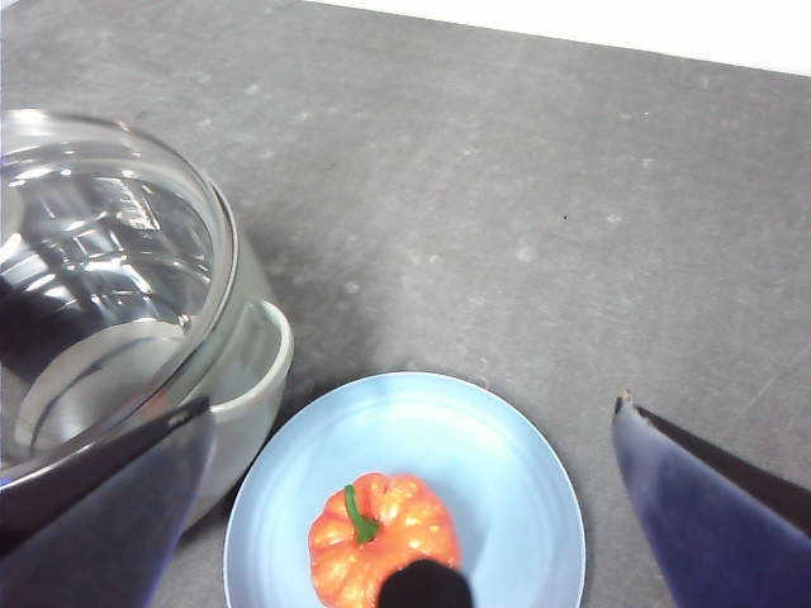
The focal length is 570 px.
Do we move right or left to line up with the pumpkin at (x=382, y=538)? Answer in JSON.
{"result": "left"}
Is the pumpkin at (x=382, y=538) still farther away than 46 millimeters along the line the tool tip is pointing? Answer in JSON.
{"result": true}
